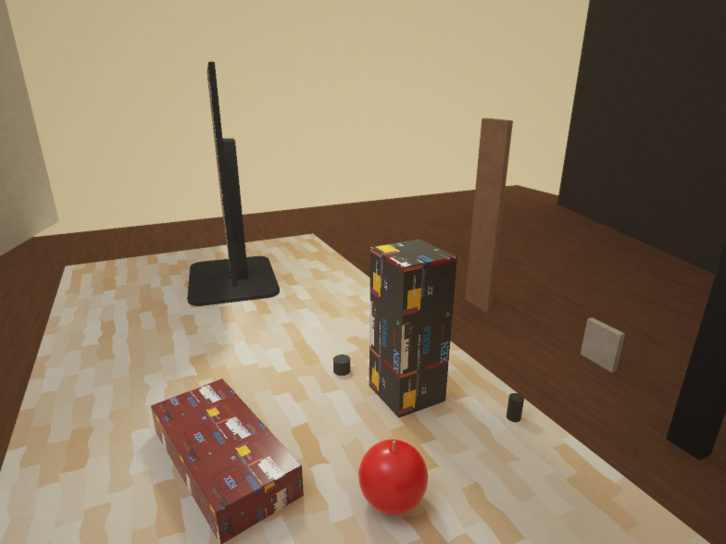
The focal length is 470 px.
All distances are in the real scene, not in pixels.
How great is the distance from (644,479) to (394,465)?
1632 mm

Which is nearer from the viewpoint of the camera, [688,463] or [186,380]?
[186,380]

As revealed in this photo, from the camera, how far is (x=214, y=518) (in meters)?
0.404

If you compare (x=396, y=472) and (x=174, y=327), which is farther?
(x=174, y=327)

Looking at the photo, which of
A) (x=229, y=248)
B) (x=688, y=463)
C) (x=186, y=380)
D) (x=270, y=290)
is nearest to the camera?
(x=186, y=380)

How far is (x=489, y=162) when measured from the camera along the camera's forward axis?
2.585 m

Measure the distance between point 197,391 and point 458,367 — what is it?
1.153 feet

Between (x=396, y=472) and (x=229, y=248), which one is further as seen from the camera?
(x=229, y=248)

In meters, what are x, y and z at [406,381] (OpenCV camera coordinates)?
(0.051, 0.129, 0.552)

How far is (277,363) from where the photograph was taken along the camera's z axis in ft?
2.229

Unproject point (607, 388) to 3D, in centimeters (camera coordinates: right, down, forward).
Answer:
(110.5, 52.5, 212.7)

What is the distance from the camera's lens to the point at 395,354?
21.47 inches

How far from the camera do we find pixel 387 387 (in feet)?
1.900

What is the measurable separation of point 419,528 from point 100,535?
11.27 inches

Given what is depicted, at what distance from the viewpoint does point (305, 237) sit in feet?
4.076

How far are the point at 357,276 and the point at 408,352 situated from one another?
1.520ft

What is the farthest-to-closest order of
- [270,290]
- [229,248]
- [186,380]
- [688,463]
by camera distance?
1. [688,463]
2. [270,290]
3. [229,248]
4. [186,380]

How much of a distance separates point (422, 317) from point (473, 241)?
2377 millimetres

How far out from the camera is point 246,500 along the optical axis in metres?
0.413

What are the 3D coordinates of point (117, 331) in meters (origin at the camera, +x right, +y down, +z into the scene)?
(-0.401, 0.098, 0.764)

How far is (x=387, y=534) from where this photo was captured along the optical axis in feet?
1.381

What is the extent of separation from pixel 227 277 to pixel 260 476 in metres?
0.584

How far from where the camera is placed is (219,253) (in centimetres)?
111.8
